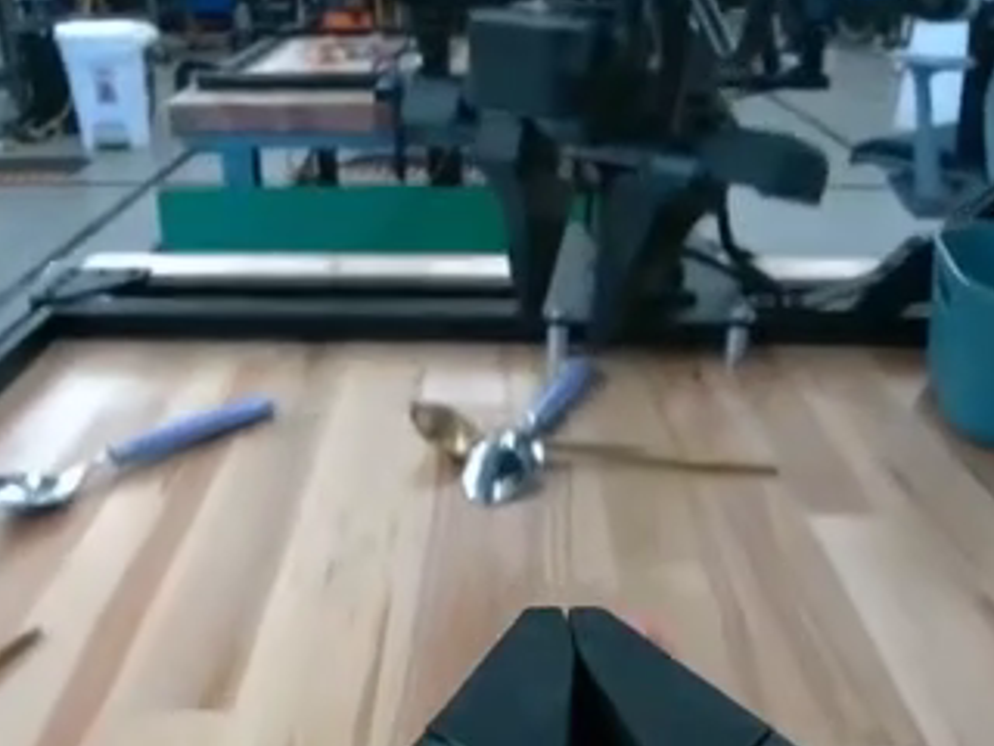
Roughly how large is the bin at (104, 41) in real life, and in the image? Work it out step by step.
Real span ≈ 54.7 cm
Edges: (107, 20), (107, 144)
Span in the image = 144 − 20 = 124 px
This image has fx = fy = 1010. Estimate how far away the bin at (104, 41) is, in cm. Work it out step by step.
Depth = focal length × real span / span in the image = 1010 × 54.7 / 124 = 445.5 cm
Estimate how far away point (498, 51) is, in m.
0.405
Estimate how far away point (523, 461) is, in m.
0.478
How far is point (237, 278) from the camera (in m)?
0.688
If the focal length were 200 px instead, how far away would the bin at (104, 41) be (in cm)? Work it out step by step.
Depth = focal length × real span / span in the image = 200 × 54.7 / 124 = 88.2 cm
